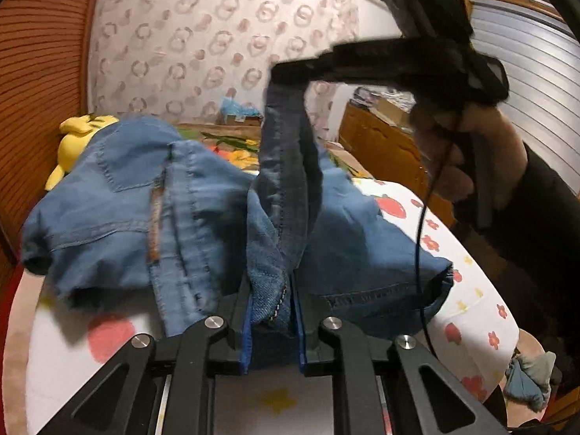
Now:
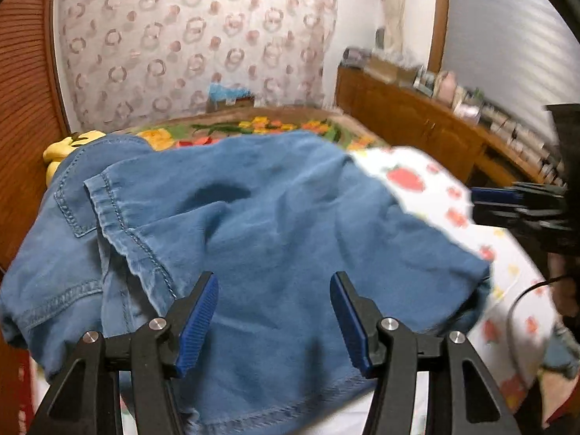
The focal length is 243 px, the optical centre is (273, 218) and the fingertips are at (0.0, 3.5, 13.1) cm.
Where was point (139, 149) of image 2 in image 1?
[173, 136]
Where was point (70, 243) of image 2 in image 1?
[107, 193]
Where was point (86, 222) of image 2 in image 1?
[124, 181]
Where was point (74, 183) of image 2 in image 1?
[114, 149]
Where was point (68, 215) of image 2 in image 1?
[106, 173]
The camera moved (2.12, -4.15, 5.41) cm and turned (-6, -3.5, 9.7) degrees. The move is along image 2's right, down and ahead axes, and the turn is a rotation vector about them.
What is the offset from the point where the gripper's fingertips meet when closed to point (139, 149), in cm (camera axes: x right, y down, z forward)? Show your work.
Same point in image 1: (173, 136)
Lens distortion: too large to triangulate
Depth by eye ≈ 25.4 cm
Right of the camera ≈ -16.3 cm
Down from the camera ≈ -8.4 cm
Offset = (right, down, depth) − fingertips = (-16.3, -8.4, 25.4) − (0.0, 3.5, 13.1) = (-16.3, -11.9, 12.3) cm
Is that point where the fingertips would close? no
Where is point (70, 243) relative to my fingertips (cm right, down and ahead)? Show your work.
Same point in image 1: (107, 193)
Lens distortion: too large to triangulate
Depth by eye ≈ 15.9 cm
Right of the camera ≈ -18.2 cm
Down from the camera ≈ 2.2 cm
Offset = (right, down, depth) − fingertips = (-18.2, 2.2, 15.9) − (0.0, 3.5, 13.1) = (-18.2, -1.3, 2.8) cm
Is that point where the fingertips would close? no
